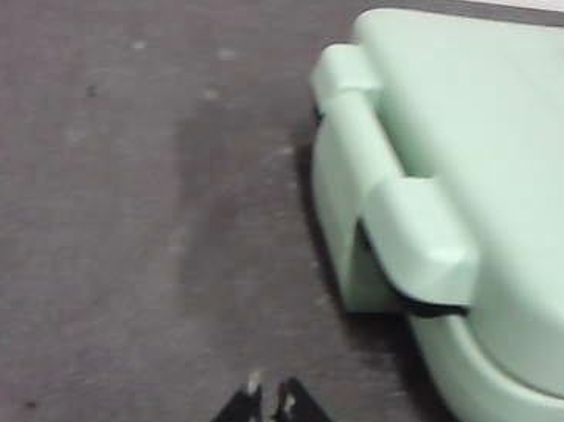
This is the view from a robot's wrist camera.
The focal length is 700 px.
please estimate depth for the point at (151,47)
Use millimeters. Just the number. 510
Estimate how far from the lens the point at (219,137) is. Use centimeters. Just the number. 42.4
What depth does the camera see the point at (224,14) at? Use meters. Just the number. 0.588
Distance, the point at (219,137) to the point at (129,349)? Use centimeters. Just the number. 18.0
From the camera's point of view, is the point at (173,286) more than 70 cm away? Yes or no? No.
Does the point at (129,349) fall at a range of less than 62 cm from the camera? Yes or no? Yes.
